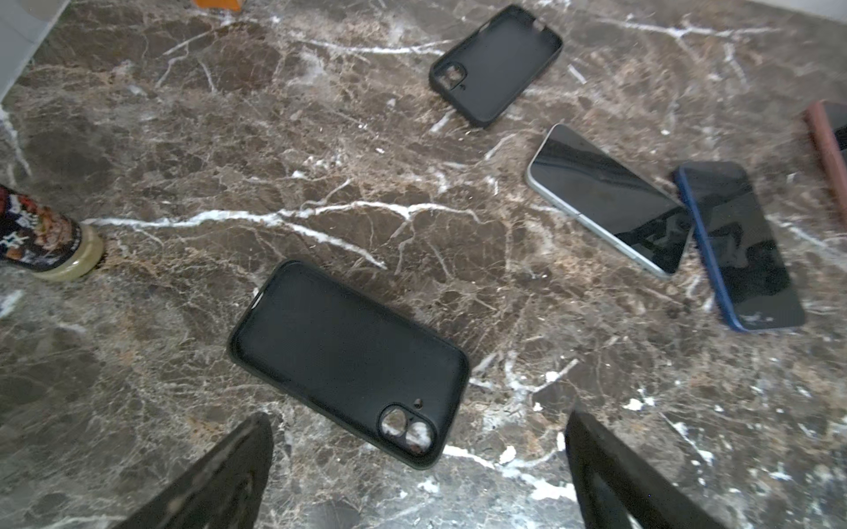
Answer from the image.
If a sheet were pulled sideways across the picture so it covered the blue phone at column 745, row 267 before the silver-edged phone at column 575, row 175, which side would it come from, left or right?
Answer:
right
Reading across the image the way English is read, which one comes later, the silver-edged phone at column 575, row 175 or the blue phone at column 745, row 267?
Answer:
the blue phone
